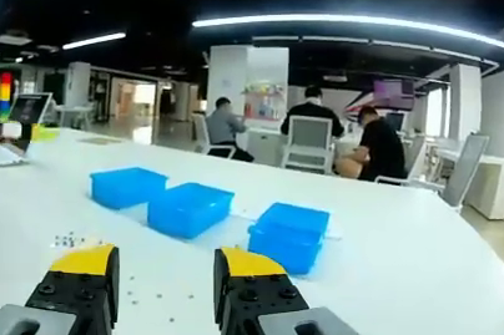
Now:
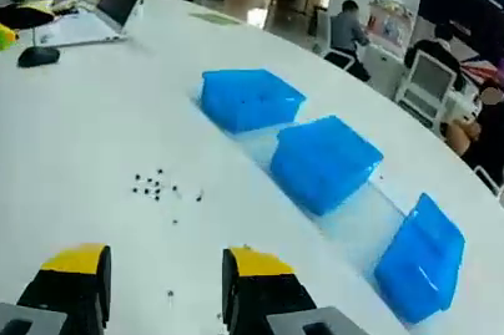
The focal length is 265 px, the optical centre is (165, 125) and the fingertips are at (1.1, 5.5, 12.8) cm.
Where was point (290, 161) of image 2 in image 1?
[159, 214]
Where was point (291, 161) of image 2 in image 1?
[160, 214]
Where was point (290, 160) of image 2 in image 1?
[159, 213]
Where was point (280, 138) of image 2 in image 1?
[149, 203]
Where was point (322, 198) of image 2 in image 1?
[189, 228]
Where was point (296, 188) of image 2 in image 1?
[168, 228]
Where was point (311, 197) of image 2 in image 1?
[180, 230]
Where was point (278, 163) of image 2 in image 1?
[152, 218]
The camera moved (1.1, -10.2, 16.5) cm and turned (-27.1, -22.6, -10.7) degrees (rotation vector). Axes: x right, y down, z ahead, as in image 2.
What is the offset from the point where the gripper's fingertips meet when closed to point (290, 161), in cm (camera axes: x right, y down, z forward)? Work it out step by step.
In image 1: (159, 214)
Lens distortion: significant, but it mostly cancels in the depth
With the camera's turn undone = (159, 214) rotated by (27.1, 22.6, 10.7) degrees = (262, 93)
Shift in y = 93 − 161 = -68 px
Pixels from centre = 93 − 125 = -32 px
Depth = (focal length × move down − pixels from centre × move ahead) / shift = (265 × (-10.2) − (-32) × 16.5) / (-68) = (-2703 − (-528)) / (-68) = -2175 / (-68) = 32.0 cm
Right of the camera ≈ 16.5 cm
Down from the camera ≈ 4.7 cm
Offset = (right, down, depth) − fingertips = (16.5, 4.7, 32.0) − (1.1, 5.5, 12.8) = (15.4, -0.8, 19.2) cm
Between the fingers? no
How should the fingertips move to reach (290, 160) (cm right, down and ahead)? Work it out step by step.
In image 1: (159, 213)
Lens distortion: significant, but it mostly cancels in the depth
With the camera's turn undone = (159, 213) rotated by (27.1, 22.6, 10.7) degrees = (263, 92)
Shift in y = 92 − 160 = -68 px
Pixels from centre = 92 − 125 = -33 px
Depth = (focal length × move down − pixels from centre × move ahead) / shift = (265 × (-10.2) − (-33) × 16.5) / (-68) = (-2703 − (-544.5)) / (-68) = -2158.5 / (-68) = 31.7 cm
Right of the camera ≈ 16.3 cm
Down from the camera ≈ 4.5 cm
Offset = (right, down, depth) − fingertips = (16.3, 4.5, 31.7) − (1.1, 5.5, 12.8) = (15.2, -1.0, 18.9) cm
Between the fingers? no
